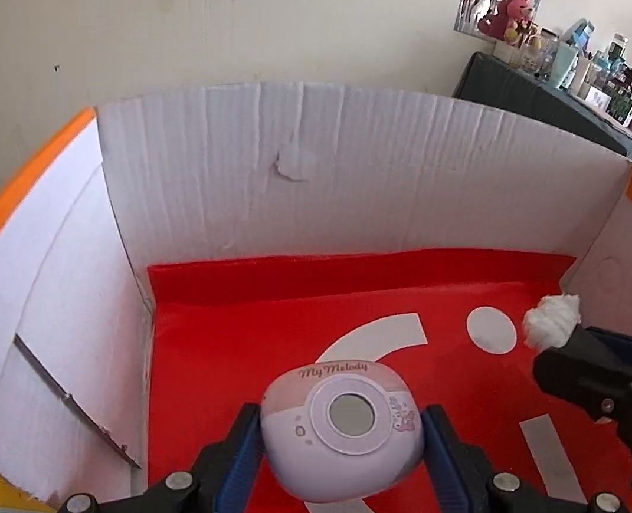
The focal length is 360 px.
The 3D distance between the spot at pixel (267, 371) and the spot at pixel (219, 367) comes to 22 mm.
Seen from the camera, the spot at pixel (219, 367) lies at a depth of 154 mm.
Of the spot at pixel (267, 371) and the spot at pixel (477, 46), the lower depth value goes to the spot at pixel (267, 371).
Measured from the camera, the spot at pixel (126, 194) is 134 mm away.
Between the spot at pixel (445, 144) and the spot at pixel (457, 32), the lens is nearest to the spot at pixel (445, 144).
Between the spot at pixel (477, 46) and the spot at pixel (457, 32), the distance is 96 mm.
